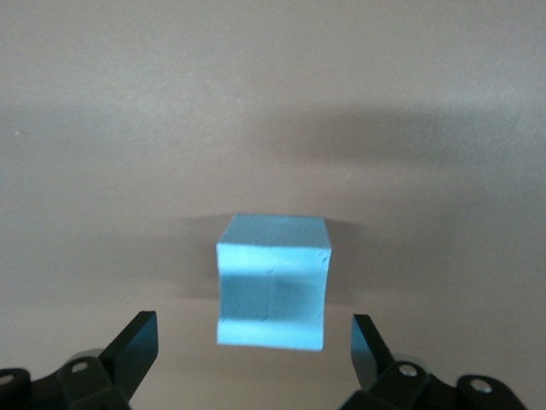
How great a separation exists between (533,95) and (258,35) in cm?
16.9

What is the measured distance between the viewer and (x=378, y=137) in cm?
20.7

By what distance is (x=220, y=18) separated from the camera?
19.4 centimetres

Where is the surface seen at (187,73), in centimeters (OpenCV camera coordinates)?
(-5.4, -8.3, 20.2)

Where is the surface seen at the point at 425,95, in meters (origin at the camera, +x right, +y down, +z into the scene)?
(0.091, -0.069, 0.200)

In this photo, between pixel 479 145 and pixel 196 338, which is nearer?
pixel 479 145

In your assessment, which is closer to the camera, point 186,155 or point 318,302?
point 318,302

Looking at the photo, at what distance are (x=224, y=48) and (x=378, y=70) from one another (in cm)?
9.3

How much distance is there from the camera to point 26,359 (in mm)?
261

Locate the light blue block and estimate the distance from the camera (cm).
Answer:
(273, 283), 17.0 cm

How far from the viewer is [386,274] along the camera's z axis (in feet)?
0.755

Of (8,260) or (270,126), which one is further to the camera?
(8,260)

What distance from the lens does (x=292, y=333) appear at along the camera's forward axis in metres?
0.177

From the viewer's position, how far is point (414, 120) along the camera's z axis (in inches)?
8.02

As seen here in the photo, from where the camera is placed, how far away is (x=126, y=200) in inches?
8.83

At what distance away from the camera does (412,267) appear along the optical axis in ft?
0.748

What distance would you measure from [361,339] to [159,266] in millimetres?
155

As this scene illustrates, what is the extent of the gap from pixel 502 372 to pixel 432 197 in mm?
150
